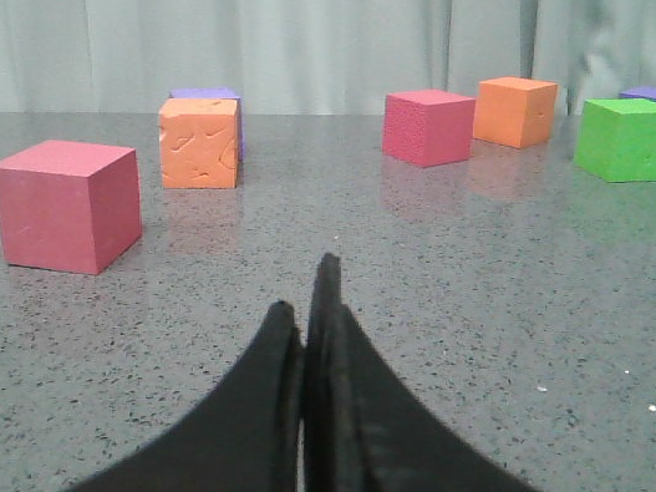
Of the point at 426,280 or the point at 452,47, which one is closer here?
the point at 426,280

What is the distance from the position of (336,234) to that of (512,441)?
205mm

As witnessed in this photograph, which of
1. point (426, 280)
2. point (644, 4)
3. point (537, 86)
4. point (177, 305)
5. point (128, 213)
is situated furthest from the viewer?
point (644, 4)

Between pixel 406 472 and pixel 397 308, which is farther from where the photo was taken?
pixel 397 308

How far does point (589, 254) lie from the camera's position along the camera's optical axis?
0.399 metres

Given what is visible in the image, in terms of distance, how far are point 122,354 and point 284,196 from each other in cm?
23.0

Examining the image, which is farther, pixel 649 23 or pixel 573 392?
pixel 649 23

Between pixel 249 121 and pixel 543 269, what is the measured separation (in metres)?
0.452

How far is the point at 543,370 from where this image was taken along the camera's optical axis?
0.936ft

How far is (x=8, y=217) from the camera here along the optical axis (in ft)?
1.149

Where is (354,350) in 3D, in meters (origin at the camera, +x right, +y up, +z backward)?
(0.004, -0.016, -0.097)

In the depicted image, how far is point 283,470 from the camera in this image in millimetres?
73

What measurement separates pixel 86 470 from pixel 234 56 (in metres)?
0.602

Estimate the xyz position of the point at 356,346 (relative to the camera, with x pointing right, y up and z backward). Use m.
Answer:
(0.005, -0.016, -0.099)

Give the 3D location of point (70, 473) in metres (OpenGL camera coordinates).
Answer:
(-0.091, -0.080, -0.221)

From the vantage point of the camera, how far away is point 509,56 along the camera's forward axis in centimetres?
76.0

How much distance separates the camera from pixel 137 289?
1.125ft

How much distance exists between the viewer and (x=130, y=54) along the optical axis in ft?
2.378

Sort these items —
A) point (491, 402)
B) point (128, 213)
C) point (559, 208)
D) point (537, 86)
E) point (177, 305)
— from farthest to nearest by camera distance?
point (537, 86) > point (559, 208) > point (128, 213) > point (177, 305) > point (491, 402)

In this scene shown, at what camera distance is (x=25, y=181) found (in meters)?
0.339

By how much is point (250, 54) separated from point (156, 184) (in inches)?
11.75

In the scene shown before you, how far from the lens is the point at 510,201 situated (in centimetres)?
49.0

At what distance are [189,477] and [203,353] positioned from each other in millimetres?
232
